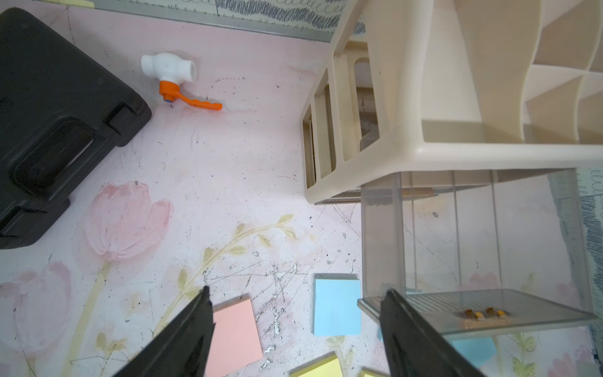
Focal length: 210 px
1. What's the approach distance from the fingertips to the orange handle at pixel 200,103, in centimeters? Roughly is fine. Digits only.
30
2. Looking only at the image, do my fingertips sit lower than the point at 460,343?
No.
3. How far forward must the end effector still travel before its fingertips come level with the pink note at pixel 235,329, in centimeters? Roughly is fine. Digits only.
12
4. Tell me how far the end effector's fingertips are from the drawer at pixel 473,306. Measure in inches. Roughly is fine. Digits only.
7
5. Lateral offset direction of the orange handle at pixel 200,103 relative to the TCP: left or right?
left
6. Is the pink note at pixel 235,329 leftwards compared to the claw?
Yes.
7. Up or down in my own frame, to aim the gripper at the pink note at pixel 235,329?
down
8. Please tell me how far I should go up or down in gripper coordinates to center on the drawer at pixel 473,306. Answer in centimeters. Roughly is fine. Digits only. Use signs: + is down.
8
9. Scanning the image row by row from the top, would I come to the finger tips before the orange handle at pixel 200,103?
No.
